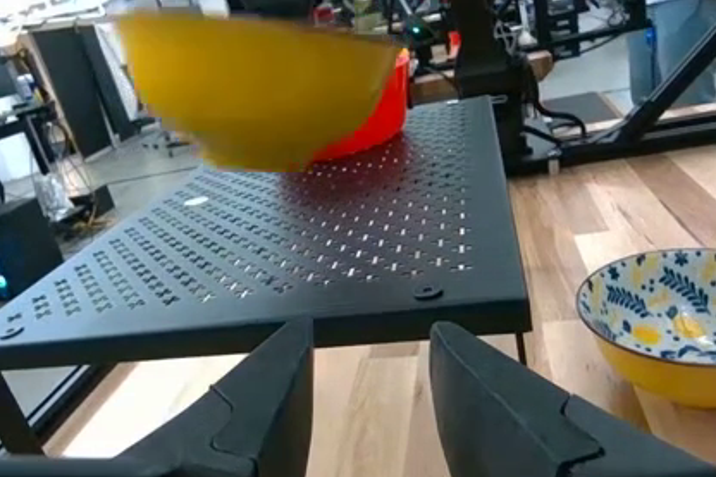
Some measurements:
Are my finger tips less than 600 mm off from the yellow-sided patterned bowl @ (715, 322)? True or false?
True.
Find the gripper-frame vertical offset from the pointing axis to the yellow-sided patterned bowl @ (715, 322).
Down by 100 mm.
